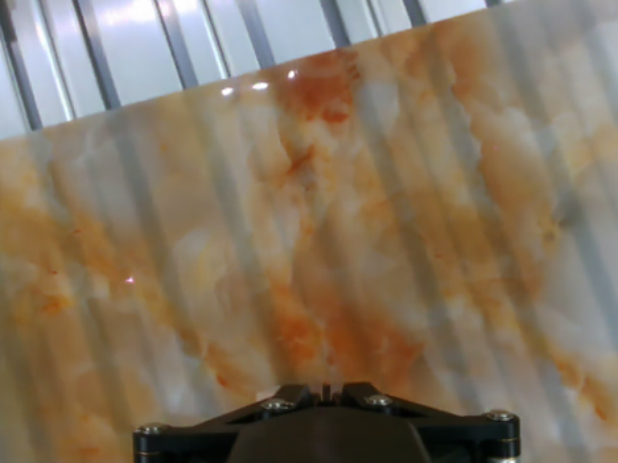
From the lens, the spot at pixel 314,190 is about 0.297 meters away.
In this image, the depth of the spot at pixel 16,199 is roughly 0.301 meters.
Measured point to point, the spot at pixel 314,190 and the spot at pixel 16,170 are 0.148 meters apart.
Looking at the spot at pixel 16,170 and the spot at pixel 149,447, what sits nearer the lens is the spot at pixel 149,447.
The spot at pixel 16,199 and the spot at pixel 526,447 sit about 0.276 meters from each other.
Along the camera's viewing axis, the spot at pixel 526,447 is 0.282 meters out.
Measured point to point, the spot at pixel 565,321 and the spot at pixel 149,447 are 0.230 meters apart.
